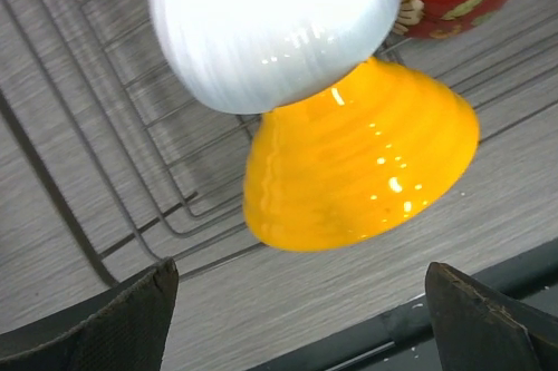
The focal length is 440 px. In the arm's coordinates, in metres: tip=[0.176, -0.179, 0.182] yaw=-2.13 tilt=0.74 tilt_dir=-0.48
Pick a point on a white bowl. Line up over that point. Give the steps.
White bowl: pixel (261, 28)
Spot straight below the gripper: (312, 251)
Gap right in the image: about -0.020 m
Gap up in the image: about 0.088 m
Image right, in the arm's axes = (cos(yaw), sin(yaw)) = (cos(-2.13), sin(-2.13)) = (-0.531, -0.848)
Image up, in the arm's axes = (-sin(yaw), cos(yaw)) = (0.848, -0.531)
Move = gap right * image right + gap up * image up = -0.020 * (-0.531, -0.848) + 0.088 * (0.848, -0.531) = (0.085, -0.030) m
New position = tip + move = (0.176, -0.179) + (0.085, -0.030) = (0.261, -0.209) m
Length of the move = sqrt(0.085^2 + (-0.030)^2) = 0.090 m
Lined up before the move (within 0.02 m)? 0.090 >= 0.02, so no
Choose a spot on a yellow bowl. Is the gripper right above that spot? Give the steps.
Yellow bowl: pixel (348, 160)
Spot straight below the gripper: (312, 251)
Gap right in the image: about 0.014 m
Gap up in the image: about 0.037 m
Image right, in the arm's axes = (cos(yaw), sin(yaw)) = (cos(-2.13), sin(-2.13)) = (-0.531, -0.848)
Image up, in the arm's axes = (-sin(yaw), cos(yaw)) = (0.848, -0.531)
Move = gap right * image right + gap up * image up = 0.014 * (-0.531, -0.848) + 0.037 * (0.848, -0.531) = (0.024, -0.032) m
New position = tip + move = (0.176, -0.179) + (0.024, -0.032) = (0.200, -0.211) m
Length of the move = sqrt(0.024^2 + (-0.032)^2) = 0.040 m
Lined up (within 0.02 m)? 0.040 >= 0.02, so no
